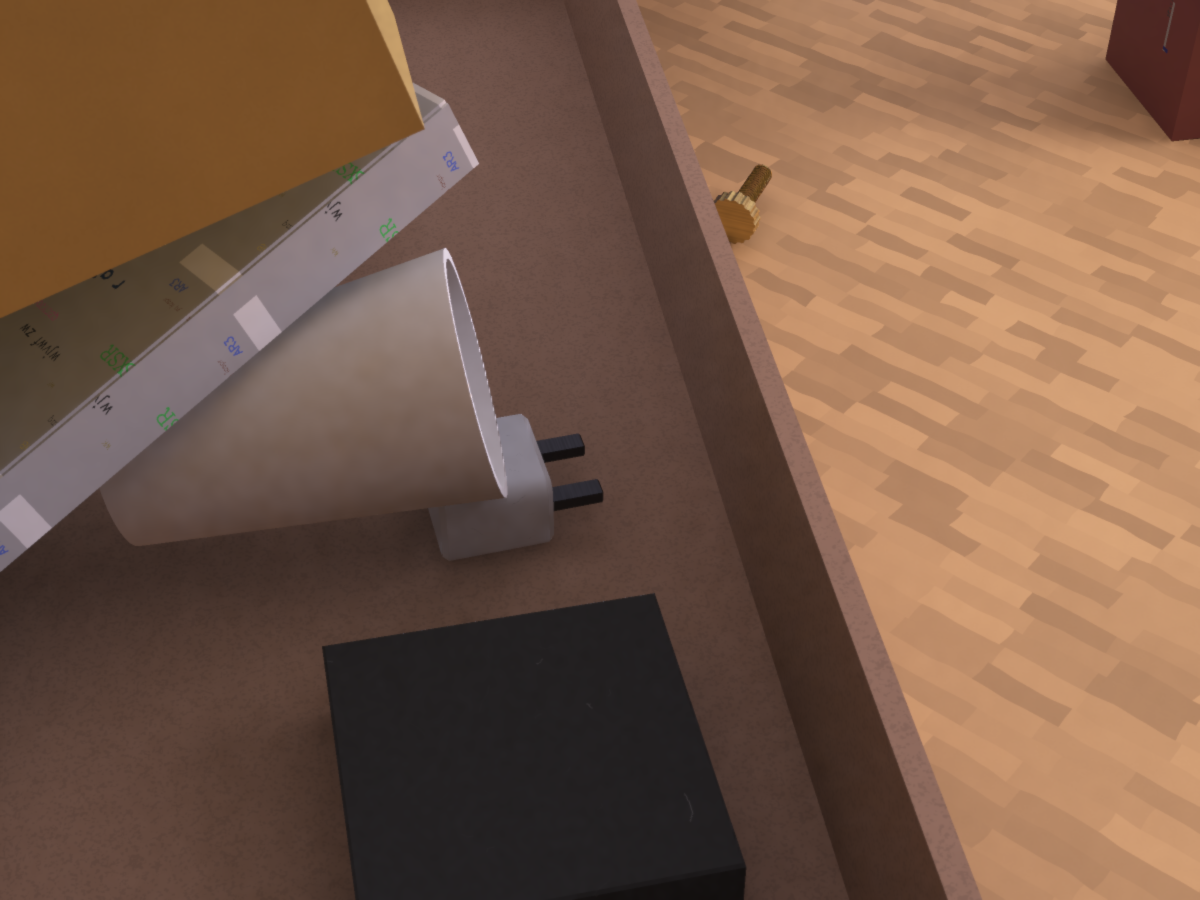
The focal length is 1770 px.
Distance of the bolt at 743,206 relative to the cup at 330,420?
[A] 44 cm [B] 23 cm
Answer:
B
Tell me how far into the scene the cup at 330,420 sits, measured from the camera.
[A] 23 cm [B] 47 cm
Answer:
B
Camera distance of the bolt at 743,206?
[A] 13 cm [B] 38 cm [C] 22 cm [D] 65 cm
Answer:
D
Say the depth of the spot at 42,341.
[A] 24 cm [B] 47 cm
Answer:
B
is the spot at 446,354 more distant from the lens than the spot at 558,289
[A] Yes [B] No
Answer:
B
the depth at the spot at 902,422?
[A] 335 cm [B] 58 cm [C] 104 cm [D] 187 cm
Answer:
B
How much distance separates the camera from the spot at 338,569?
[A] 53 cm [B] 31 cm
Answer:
A
